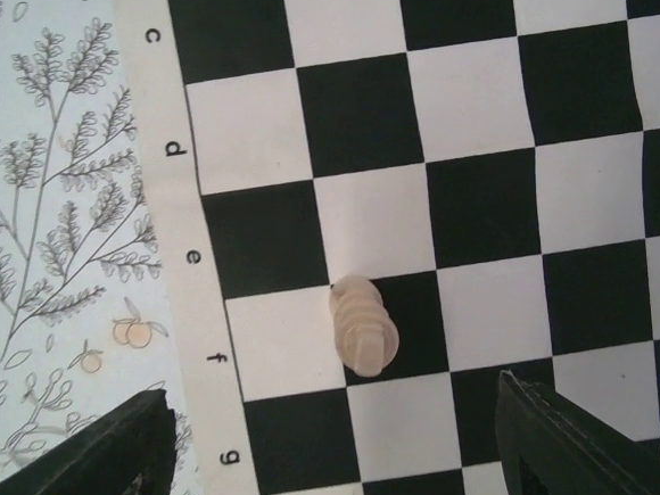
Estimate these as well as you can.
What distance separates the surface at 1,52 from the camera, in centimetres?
16.0 cm
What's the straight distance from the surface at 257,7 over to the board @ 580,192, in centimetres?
12.5 cm
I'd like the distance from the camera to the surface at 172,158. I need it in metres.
0.163 m
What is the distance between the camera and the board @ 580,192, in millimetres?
165 mm
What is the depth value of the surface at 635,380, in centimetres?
17.4 cm
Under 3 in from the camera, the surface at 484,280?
no
